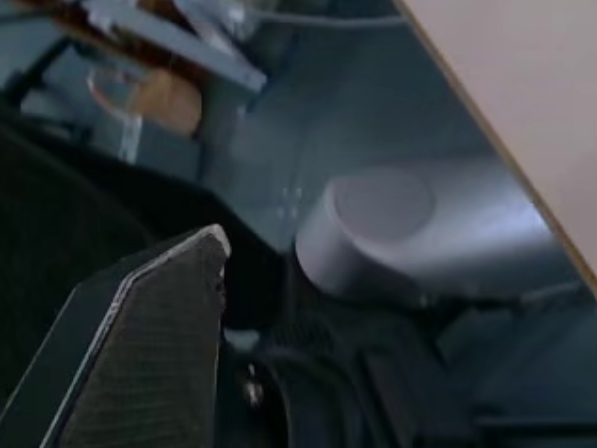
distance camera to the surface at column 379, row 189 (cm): 43.2
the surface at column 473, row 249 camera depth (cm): 42.4
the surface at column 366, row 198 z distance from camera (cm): 42.5
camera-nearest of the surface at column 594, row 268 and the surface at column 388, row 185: surface at column 594, row 268
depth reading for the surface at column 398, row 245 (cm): 41.5
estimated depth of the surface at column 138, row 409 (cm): 7.8
